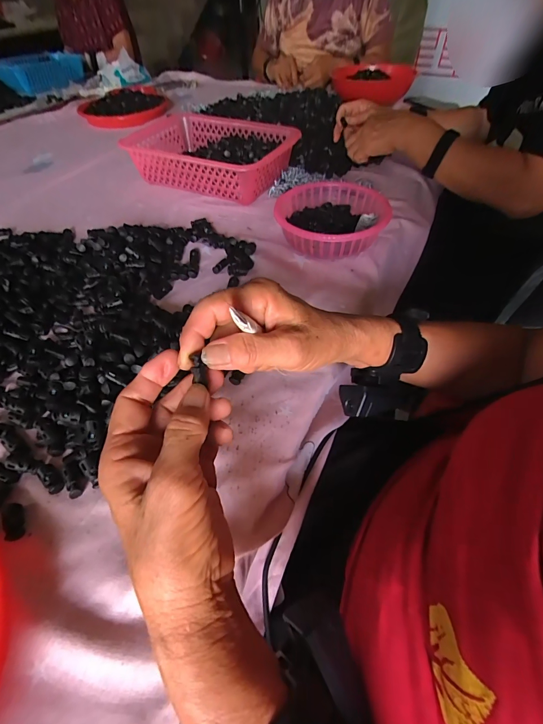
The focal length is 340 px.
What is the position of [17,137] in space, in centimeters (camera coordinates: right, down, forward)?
(-61.1, -53.9, 81.4)

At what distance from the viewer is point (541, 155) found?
478 mm

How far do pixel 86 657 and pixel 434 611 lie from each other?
220 millimetres

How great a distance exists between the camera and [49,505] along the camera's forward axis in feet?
0.933

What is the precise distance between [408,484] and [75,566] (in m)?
0.274

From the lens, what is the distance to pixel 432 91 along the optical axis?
167.3cm

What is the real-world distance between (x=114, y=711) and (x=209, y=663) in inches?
4.32

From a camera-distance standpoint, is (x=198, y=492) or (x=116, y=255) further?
(x=116, y=255)

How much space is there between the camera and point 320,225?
0.519m

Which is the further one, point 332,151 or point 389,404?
point 332,151

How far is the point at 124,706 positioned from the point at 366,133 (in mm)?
802

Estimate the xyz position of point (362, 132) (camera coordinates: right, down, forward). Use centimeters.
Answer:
(17.0, -42.9, 63.3)

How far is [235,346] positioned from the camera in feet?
0.722

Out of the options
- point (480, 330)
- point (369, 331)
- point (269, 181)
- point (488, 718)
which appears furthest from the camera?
point (269, 181)

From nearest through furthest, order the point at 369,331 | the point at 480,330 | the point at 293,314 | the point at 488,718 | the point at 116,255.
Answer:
1. the point at 488,718
2. the point at 293,314
3. the point at 369,331
4. the point at 480,330
5. the point at 116,255

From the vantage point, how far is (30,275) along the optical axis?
445 millimetres

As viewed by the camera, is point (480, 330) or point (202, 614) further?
point (480, 330)

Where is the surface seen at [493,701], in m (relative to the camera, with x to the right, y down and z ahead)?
(0.091, 0.139, 0.139)

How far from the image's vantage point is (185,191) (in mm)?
637

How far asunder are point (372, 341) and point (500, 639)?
18.9 centimetres

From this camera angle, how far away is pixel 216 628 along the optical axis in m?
0.168

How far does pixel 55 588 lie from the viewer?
245 millimetres

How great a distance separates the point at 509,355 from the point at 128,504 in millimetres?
325
